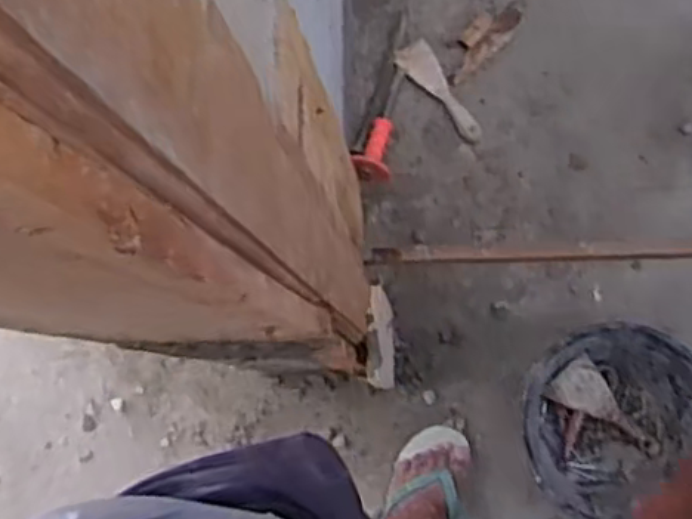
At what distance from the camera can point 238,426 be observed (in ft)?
4.977

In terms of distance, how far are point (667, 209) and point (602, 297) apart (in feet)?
0.726

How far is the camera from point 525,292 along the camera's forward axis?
1562mm

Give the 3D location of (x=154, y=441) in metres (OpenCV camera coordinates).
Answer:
(-0.310, 0.295, 1.516)

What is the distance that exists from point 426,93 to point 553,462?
0.647m

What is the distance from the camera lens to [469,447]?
145.9 cm

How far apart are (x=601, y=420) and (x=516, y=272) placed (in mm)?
284

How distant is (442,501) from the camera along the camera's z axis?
1401 mm

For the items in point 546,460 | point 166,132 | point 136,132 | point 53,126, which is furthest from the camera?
point 546,460

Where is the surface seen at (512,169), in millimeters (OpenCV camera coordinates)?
(282, -152, 1536)

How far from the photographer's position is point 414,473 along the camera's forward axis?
1.440 m

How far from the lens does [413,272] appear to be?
152.9cm

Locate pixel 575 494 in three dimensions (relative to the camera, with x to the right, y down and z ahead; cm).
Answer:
(36.0, 36.8, 142.6)

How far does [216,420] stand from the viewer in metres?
1.520

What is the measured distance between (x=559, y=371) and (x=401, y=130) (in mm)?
484

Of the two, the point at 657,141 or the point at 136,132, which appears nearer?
the point at 136,132

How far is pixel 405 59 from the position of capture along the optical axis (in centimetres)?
158.1

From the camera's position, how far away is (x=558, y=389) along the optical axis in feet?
4.663

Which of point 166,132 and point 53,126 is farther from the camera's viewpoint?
point 166,132

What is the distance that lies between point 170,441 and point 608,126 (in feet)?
3.027

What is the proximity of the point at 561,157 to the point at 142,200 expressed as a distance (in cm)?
133.3

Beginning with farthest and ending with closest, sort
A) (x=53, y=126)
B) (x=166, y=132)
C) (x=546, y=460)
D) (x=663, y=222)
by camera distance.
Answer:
1. (x=663, y=222)
2. (x=546, y=460)
3. (x=166, y=132)
4. (x=53, y=126)
